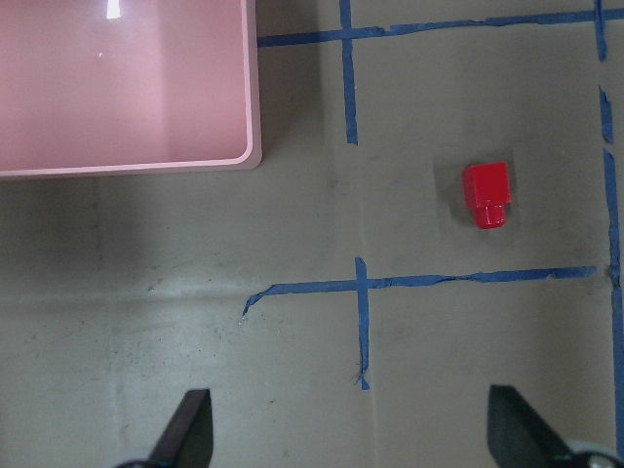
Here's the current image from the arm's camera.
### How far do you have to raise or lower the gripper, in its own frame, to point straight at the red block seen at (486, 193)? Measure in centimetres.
up 6.6 centimetres

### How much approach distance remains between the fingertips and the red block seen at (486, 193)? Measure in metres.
0.246 metres

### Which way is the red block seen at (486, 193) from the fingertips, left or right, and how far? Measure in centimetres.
right 13.8 centimetres

